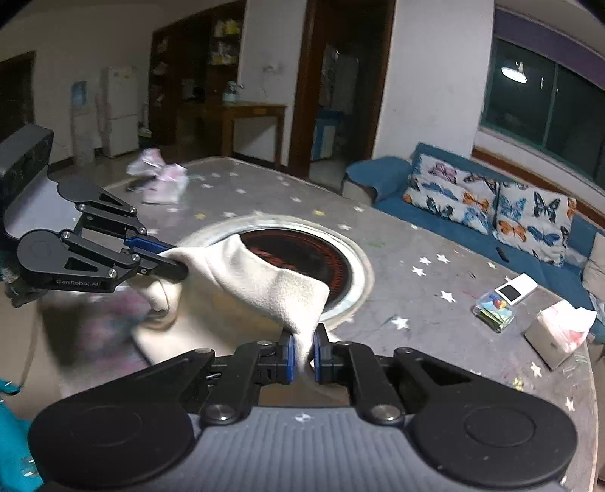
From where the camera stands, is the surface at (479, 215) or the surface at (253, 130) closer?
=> surface at (479, 215)
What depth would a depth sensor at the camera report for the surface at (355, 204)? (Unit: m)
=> 0.69
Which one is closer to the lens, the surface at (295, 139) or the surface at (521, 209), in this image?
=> surface at (521, 209)
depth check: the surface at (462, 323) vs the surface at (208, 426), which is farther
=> surface at (462, 323)
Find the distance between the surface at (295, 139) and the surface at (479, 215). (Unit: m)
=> 1.87
